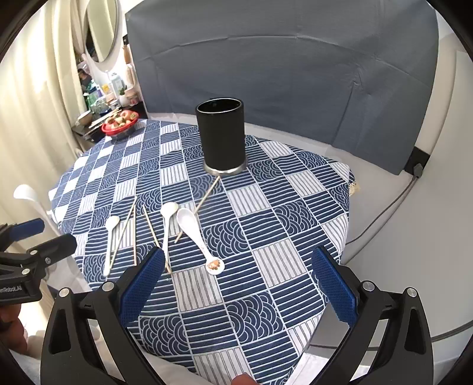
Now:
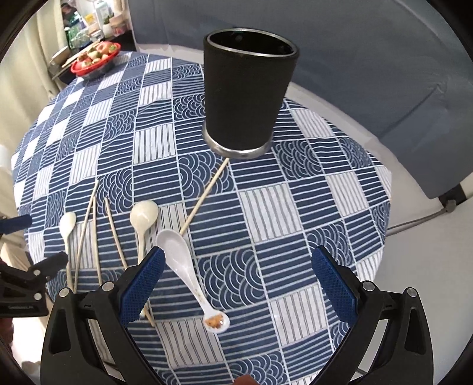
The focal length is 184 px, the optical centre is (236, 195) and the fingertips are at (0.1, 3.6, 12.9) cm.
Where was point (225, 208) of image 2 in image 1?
[218, 201]
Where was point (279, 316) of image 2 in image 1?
[262, 262]
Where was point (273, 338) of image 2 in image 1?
[260, 279]
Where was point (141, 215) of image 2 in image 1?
[168, 209]
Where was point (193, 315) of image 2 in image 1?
[199, 264]
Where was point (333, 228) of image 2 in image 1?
[294, 204]
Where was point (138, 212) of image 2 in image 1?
[165, 208]
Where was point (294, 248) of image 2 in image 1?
[266, 217]
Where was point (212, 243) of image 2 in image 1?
[211, 219]
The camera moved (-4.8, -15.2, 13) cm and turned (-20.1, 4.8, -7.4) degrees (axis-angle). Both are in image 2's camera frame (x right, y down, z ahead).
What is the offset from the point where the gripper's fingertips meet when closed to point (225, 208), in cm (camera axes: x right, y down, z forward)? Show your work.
Match in image 1: (218, 201)
Lens distortion: small
Corrected for the turn = (218, 201) rotated by (20.1, -4.8, 7.4) degrees = (204, 131)
Disparity in y = 131 - 208 = -77 px
Pixels from centre = 131 - 195 = -64 px
Depth = (focal length × move down - pixels from centre × move ahead) / disparity = (184 × (-15.2) - (-64) × 13) / (-77) = (-2796.8 - (-832)) / (-77) = -1964.8 / (-77) = 25.5 cm
Right of the camera = (x - centre x) × depth / focal length = (225 - 236) × 25.5 / 184 = -1.5 cm
Down from the camera = (y - centre y) × depth / focal length = (208 - 195) × 25.5 / 184 = 1.8 cm
Offset = (right, down, depth) - fingertips = (-1.5, 1.8, 25.5) - (0.1, 3.6, 12.9) = (-1.6, -1.8, 12.6) cm
Between the fingers? no
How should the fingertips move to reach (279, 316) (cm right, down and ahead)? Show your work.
Match in image 1: (262, 262)
Lens distortion: too large to triangulate
Estimated depth ≈ 20.1 cm
Right of the camera ≈ 5.7 cm
Down from the camera ≈ 16.2 cm
Offset = (right, down, depth) - fingertips = (5.7, 16.2, 20.1) - (0.1, 3.6, 12.9) = (5.6, 12.6, 7.2) cm
Between the fingers? no
